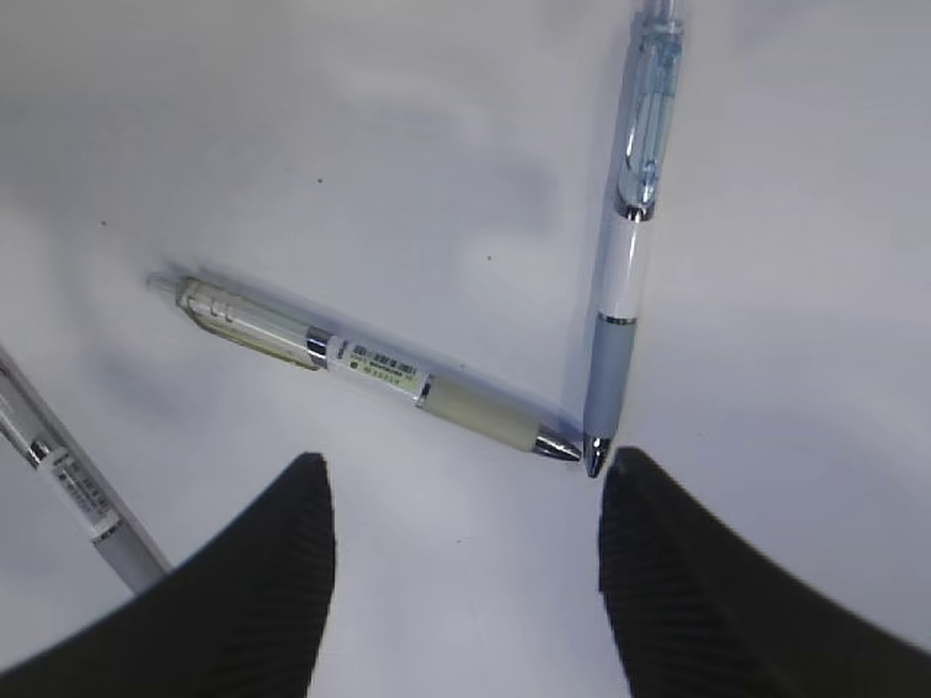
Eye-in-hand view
[request] So is the pen located at 648,119 left of the fingers, or right of them?
[reply] right
[request] how far do I still have to push forward to be even with the pen located at 648,119
In cm, please. Round it. Say it as you would aloud.
[reply] ten centimetres
[request] tell me up or down in the wrist image to point at the pen located at 648,119
[reply] up
